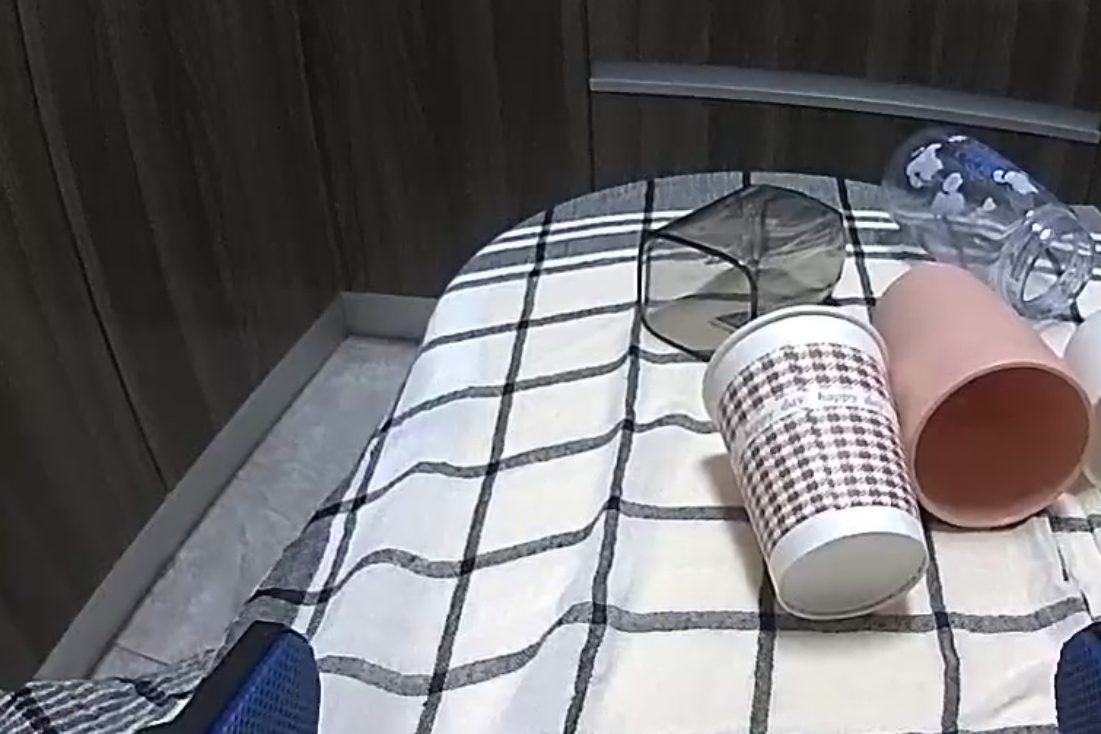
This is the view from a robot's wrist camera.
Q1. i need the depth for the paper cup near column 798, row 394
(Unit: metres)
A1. 0.303 m

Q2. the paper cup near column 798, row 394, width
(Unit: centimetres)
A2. 5.6 cm

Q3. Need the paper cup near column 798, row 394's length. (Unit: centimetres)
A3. 11.1 cm

